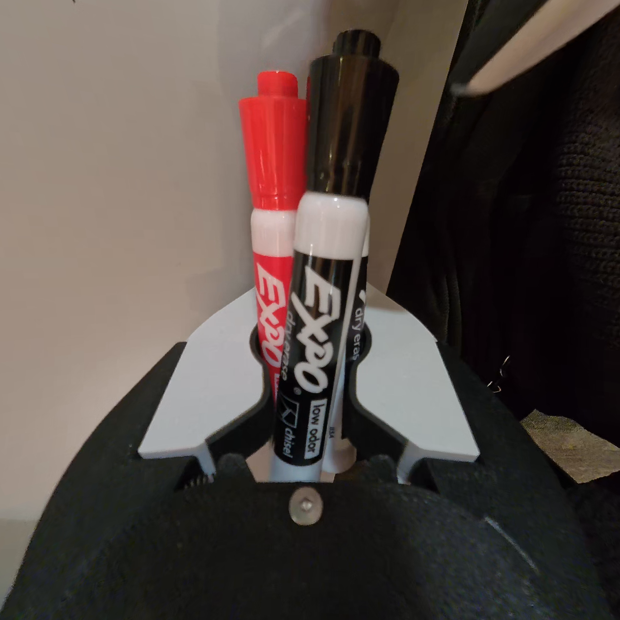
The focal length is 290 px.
Q: Camera distance of the point at x=611, y=199?
A: 145 millimeters
Q: Camera distance of the point at x=529, y=394?
A: 255 millimeters
Q: Camera distance of the point at x=400, y=407?
A: 72 millimeters
Q: Camera distance of the point at x=598, y=332?
A: 164 millimeters
Q: Camera distance of the point at x=323, y=17?
A: 122 millimeters
Q: Camera distance of the point at x=47, y=41?
A: 108 millimeters
Q: I'm checking: the point at x=98, y=138 further than 300 millimeters from the camera? (yes/no)
A: no
Q: The point at x=611, y=199 is how far from the point at x=98, y=138?
A: 242 millimeters
